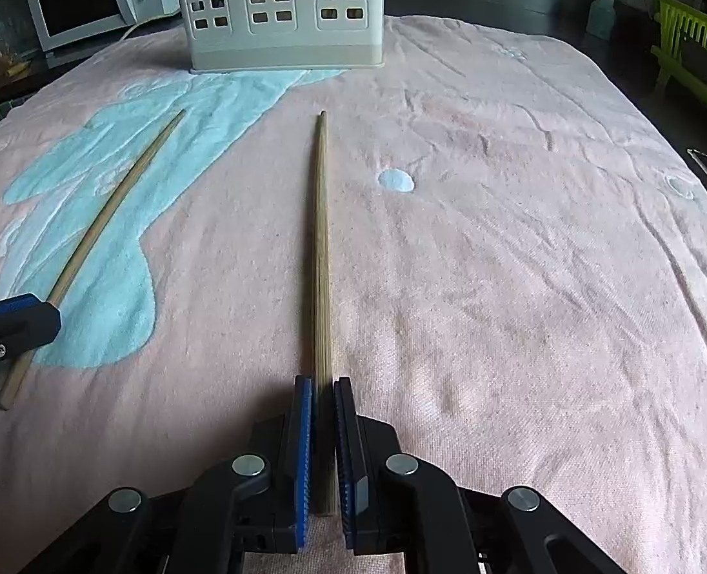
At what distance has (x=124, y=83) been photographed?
0.338 metres

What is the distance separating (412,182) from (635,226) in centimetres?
13.7

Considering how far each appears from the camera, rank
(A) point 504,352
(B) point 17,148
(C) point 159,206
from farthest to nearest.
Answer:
(B) point 17,148 → (C) point 159,206 → (A) point 504,352

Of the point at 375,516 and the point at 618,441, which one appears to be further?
the point at 618,441

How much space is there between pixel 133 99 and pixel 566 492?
41.2 cm

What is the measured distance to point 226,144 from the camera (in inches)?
9.14

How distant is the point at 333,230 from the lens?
0.179 meters

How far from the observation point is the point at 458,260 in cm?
16.7

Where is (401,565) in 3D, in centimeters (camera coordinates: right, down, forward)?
(1.6, 7.9, 9.2)

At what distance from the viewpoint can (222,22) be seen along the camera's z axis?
29.1 centimetres

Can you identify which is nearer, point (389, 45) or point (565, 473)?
point (565, 473)

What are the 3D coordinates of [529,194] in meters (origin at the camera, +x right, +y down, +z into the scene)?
(0.098, -0.050, 0.200)

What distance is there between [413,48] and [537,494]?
42.9cm

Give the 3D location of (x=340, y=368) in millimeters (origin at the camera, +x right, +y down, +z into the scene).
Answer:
(-4, 28, 134)

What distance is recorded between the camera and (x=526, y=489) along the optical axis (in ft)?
0.218

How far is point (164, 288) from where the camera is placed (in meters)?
0.157

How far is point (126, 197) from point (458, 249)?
183 mm

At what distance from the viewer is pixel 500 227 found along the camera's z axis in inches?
7.15

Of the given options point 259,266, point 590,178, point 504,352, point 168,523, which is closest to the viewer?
point 168,523

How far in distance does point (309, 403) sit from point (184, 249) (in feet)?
0.343

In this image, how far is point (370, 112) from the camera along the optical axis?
256 millimetres

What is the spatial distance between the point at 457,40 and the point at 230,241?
406 mm
